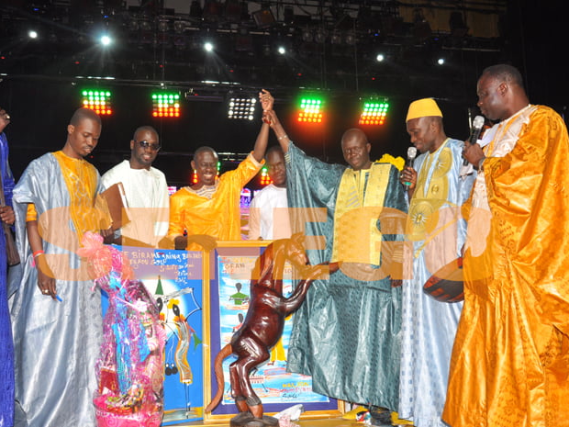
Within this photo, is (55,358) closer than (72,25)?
Yes

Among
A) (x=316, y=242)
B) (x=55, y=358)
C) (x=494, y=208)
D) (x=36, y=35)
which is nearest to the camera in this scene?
(x=494, y=208)

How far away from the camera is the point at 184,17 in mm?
10197

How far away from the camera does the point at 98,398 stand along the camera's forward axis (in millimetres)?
3722

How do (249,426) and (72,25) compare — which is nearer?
(249,426)

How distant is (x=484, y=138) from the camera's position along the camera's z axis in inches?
146

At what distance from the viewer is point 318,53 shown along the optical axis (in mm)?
11318

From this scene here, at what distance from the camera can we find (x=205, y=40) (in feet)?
34.8

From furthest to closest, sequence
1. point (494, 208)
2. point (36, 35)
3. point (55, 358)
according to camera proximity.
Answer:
point (36, 35) → point (55, 358) → point (494, 208)

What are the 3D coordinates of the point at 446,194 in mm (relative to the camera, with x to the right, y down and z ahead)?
(1166, -139, 4012)

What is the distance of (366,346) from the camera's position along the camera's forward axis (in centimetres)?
430

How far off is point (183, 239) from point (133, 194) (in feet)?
2.13

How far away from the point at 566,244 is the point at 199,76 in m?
9.24

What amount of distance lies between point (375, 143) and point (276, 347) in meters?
8.66

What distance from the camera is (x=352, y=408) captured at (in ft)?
15.0

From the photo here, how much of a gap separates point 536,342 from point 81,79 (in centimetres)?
916

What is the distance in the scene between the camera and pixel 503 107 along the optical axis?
11.4ft

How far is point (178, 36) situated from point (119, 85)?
1530 mm

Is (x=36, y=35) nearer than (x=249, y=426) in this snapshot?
No

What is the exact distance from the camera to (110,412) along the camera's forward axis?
11.9 feet

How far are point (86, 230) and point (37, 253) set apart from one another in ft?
1.37

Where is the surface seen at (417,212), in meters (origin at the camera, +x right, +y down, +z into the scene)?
(0.99, -0.01, 4.17)

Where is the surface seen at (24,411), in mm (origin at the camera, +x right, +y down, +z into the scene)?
(-1770, 1348, 3741)
